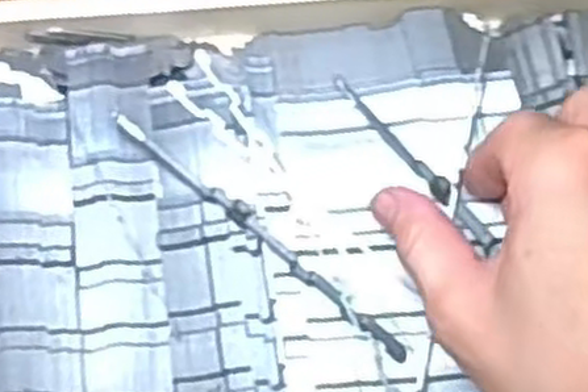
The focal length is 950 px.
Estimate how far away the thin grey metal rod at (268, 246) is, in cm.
35.0
